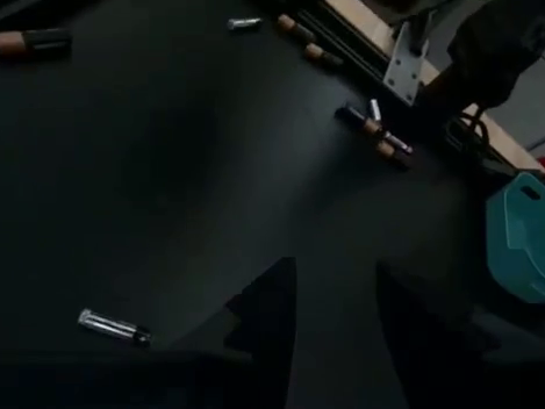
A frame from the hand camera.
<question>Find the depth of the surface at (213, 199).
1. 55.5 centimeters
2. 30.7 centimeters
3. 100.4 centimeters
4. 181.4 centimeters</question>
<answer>2</answer>
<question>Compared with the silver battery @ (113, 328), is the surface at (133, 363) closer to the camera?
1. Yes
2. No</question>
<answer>1</answer>
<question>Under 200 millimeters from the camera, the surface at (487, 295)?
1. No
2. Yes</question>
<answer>1</answer>
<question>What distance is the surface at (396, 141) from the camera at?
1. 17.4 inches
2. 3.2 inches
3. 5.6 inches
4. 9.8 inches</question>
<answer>1</answer>
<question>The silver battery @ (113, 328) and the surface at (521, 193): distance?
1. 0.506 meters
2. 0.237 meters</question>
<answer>1</answer>
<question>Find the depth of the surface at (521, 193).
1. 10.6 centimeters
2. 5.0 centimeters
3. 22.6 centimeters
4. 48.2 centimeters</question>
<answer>4</answer>
